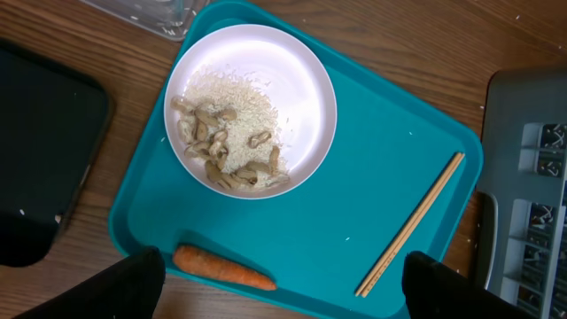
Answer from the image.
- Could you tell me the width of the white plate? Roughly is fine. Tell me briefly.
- Just about 19 cm.
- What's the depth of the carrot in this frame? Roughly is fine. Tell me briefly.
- About 31 cm.
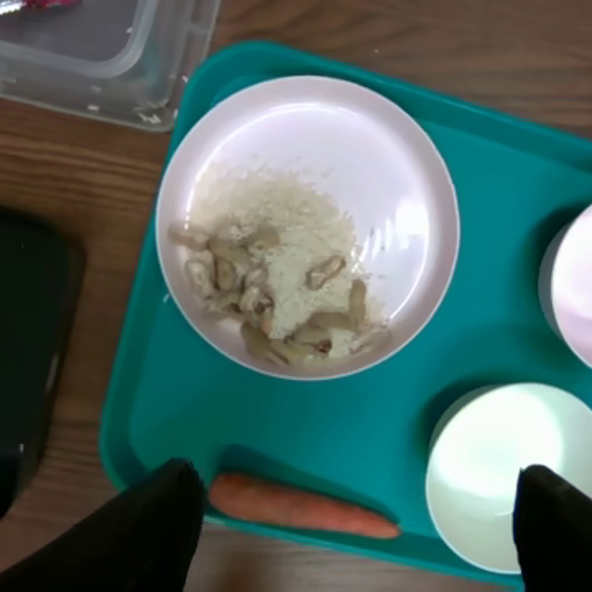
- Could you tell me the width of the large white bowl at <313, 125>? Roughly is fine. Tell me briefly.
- Just about 19 cm.
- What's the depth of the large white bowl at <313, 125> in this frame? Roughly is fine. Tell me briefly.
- About 34 cm.
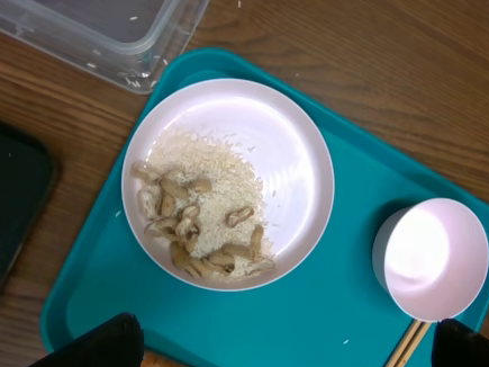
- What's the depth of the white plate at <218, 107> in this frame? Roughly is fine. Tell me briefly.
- About 33 cm.
